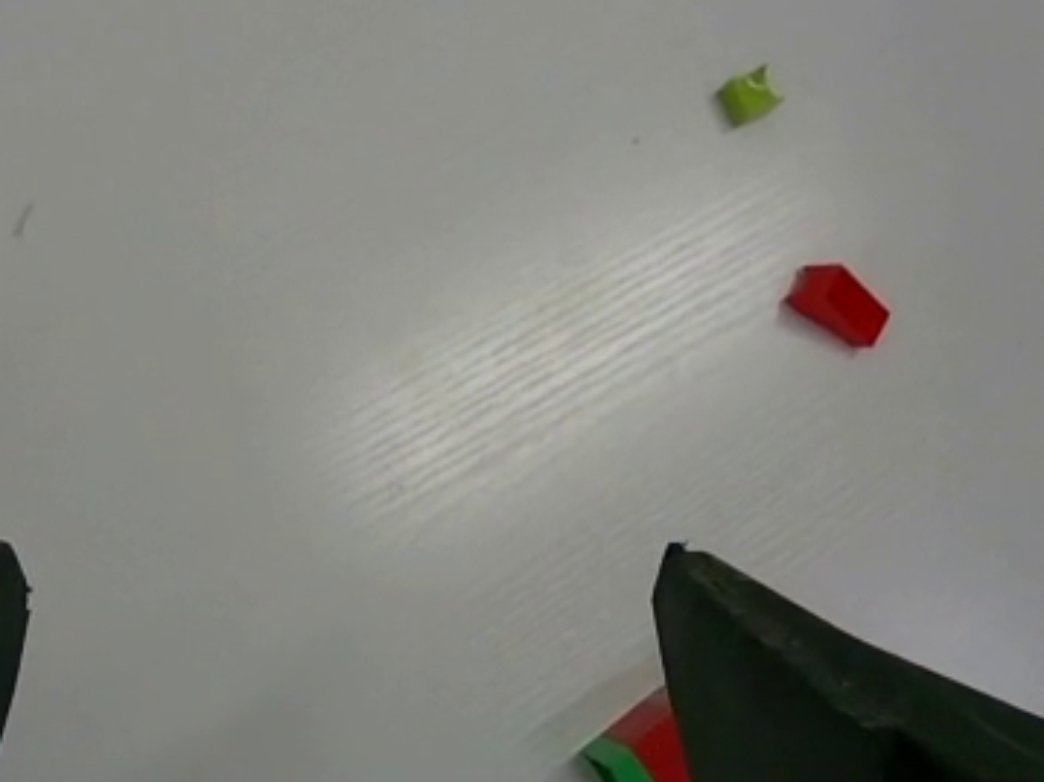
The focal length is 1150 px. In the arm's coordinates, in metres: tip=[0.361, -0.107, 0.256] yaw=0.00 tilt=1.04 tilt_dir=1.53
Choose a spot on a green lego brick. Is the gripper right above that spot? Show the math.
Green lego brick: pixel (748, 97)
Where the gripper would land: (306, 608)
Error right in the image ≈ 0.164 m
Error up in the image ≈ 0.188 m
Image right, in the arm's axes = (cos(yaw), sin(yaw)) = (cos(0.00), sin(0.00)) = (1.000, 0.000)
Image up, in the arm's axes = (-sin(yaw), cos(yaw)) = (0.000, 1.000)
Move = error right × image right + error up × image up = 0.164 × (1.000, 0.000) + 0.188 × (0.000, 1.000) = (0.164, 0.188) m
Goal = tip + move = (0.361, -0.107) + (0.164, 0.188) = (0.525, 0.081) m
Length of the move = √(0.164² + 0.188²) = 0.249 m
Lined up (within 0.02 m)? 0.249 ≥ 0.02, so no
